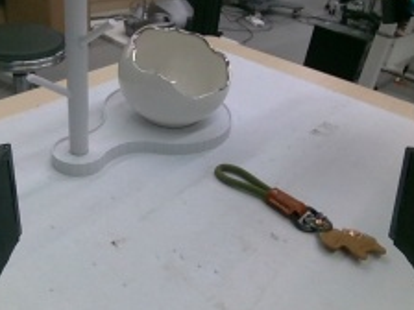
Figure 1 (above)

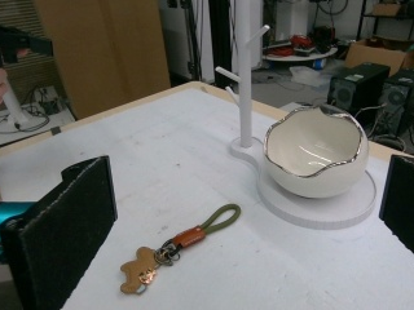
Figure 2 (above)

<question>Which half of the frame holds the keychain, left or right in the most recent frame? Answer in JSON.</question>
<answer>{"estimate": "left"}</answer>
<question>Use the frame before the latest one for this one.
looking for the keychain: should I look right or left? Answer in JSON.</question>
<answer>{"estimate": "right"}</answer>
